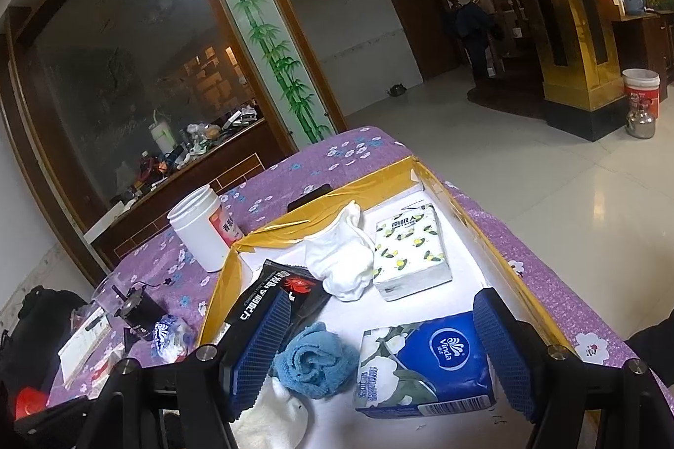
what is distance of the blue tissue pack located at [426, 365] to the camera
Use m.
The depth is 0.141 m.

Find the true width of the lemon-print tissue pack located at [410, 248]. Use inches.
Somewhere near 2.1 in.

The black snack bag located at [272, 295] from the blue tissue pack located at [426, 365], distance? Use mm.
I get 87 mm.

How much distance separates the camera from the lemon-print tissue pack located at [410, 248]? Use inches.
Roughly 8.8 in from the viewpoint.

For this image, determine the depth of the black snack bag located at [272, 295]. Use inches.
Close to 4.2 in.

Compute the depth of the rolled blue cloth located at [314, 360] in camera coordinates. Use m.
0.165 m or so.

